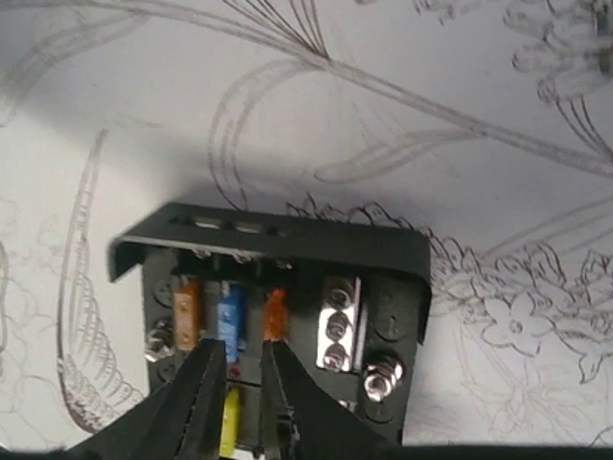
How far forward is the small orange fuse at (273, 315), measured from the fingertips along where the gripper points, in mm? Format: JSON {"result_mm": 14}
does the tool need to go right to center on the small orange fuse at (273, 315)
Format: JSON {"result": true}
